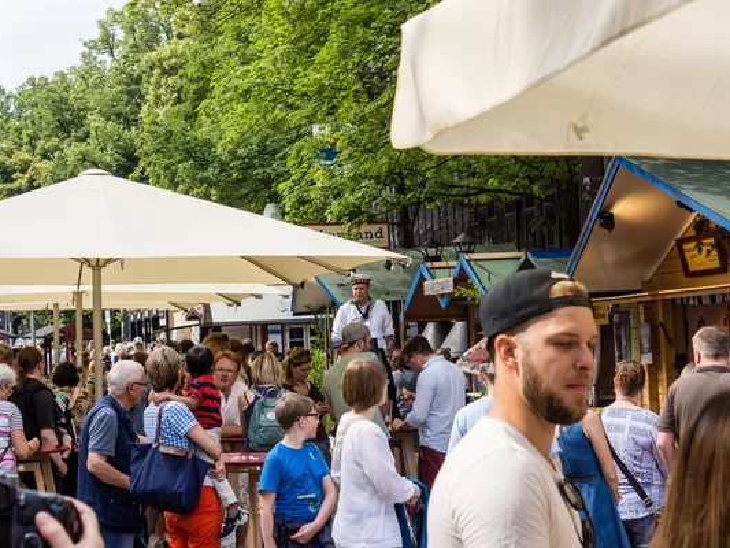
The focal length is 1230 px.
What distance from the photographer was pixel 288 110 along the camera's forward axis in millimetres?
24332

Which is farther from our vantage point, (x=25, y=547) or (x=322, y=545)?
(x=322, y=545)

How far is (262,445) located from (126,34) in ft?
187

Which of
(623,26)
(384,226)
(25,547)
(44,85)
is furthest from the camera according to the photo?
(44,85)

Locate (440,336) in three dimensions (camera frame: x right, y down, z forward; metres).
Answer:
(1.62, 1.34, 26.51)

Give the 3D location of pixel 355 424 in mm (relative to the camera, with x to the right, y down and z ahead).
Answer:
(-57, 888, 7297)

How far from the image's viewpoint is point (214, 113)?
29.2 m

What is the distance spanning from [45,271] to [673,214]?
7.02 meters

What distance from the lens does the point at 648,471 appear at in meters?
8.03

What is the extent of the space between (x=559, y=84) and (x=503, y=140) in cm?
27

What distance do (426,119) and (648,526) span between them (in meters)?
5.08

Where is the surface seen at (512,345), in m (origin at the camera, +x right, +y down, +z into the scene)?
(0.39, 0.19, 3.23)

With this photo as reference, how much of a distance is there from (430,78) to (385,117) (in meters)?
16.7

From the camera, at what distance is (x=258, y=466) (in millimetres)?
9932

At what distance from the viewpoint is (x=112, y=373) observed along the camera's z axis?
8.66 m

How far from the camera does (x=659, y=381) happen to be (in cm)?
1544

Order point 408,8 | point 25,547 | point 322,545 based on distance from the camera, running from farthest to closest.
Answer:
point 408,8 > point 322,545 > point 25,547

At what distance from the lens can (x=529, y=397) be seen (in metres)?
3.15

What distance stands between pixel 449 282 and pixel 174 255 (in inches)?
395

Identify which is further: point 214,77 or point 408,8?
point 214,77

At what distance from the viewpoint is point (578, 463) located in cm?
704

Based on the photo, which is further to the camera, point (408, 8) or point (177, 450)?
point (408, 8)

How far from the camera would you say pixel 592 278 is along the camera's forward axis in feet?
49.4
